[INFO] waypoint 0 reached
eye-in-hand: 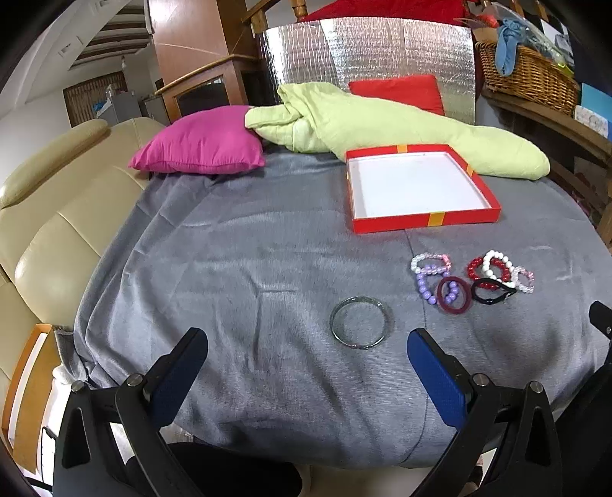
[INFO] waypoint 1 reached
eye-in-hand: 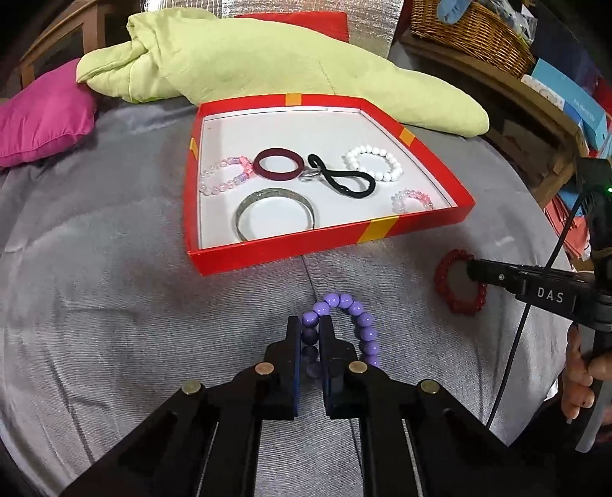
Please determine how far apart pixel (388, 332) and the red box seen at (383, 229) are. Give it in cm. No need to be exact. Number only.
8
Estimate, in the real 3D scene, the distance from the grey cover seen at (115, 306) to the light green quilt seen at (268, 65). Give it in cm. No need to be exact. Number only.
36
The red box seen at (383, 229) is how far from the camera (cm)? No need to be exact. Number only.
17
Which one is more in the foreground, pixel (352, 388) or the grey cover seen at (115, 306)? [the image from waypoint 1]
pixel (352, 388)
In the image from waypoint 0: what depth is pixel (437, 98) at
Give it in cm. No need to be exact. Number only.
73
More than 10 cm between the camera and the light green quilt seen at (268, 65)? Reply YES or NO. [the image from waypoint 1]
YES
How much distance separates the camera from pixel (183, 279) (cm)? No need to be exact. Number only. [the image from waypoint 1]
15
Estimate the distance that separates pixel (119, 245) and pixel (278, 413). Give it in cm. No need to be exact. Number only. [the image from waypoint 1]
18
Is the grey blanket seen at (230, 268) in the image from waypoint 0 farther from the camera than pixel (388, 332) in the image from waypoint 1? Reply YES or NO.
YES
